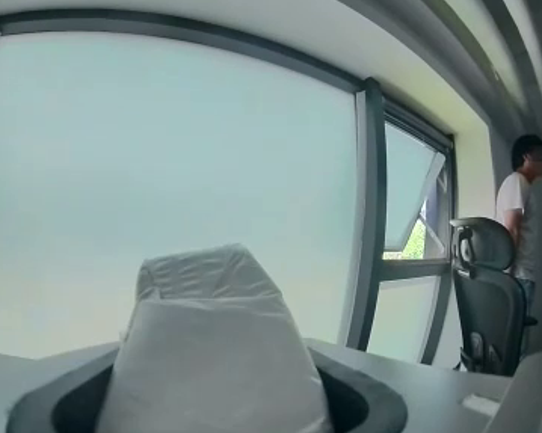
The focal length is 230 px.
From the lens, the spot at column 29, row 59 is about 44 centimeters away.
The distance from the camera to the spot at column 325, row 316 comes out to 99 centimeters.
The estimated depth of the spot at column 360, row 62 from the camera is 92 centimeters.
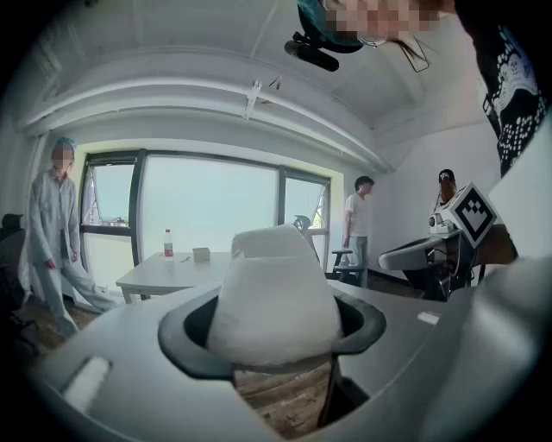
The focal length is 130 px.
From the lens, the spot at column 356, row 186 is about 167 centimeters away.
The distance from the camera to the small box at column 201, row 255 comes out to 86 centimeters.
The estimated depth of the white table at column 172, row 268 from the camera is 64 centimeters.
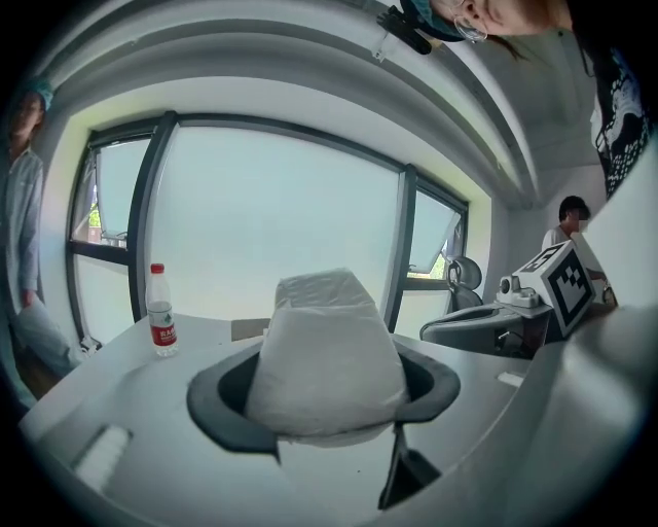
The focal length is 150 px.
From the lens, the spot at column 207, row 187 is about 70 centimeters away.
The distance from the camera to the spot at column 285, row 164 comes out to 83 centimeters.
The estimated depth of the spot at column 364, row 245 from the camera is 104 centimeters.
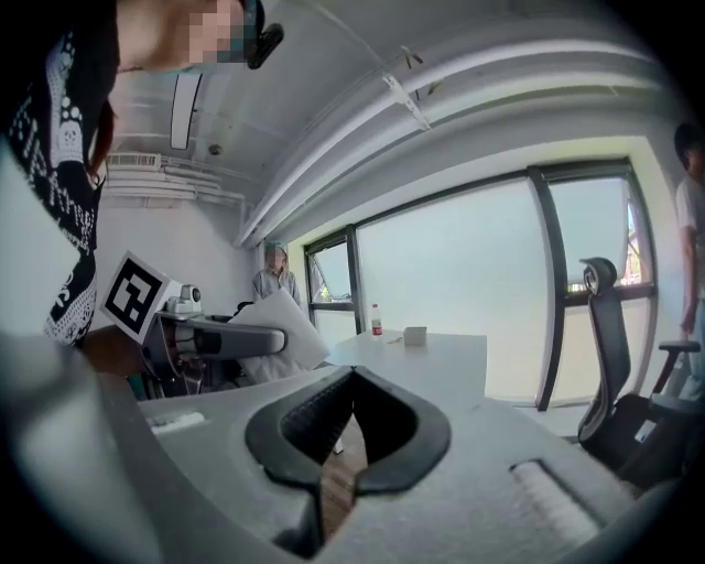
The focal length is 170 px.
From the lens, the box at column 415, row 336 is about 84 centimeters away.
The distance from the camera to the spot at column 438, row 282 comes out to 128 centimeters.
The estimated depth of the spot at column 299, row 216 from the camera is 194 centimeters.
